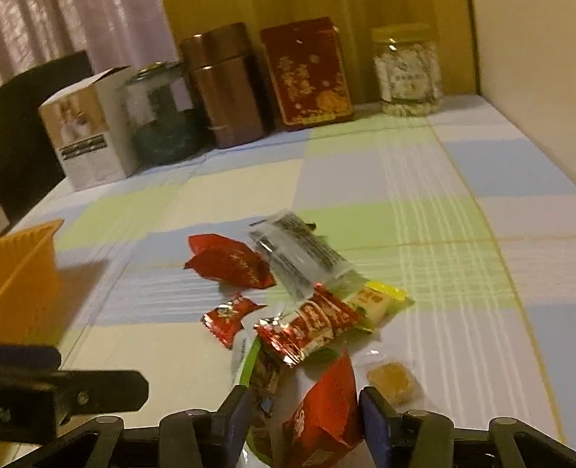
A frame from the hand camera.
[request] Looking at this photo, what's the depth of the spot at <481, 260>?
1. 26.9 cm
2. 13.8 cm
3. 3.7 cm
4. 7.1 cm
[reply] 1
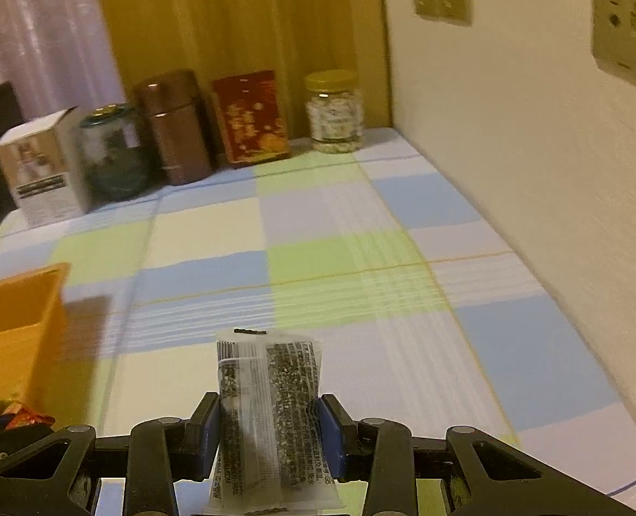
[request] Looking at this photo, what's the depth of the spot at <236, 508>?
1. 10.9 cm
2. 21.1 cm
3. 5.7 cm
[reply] 1
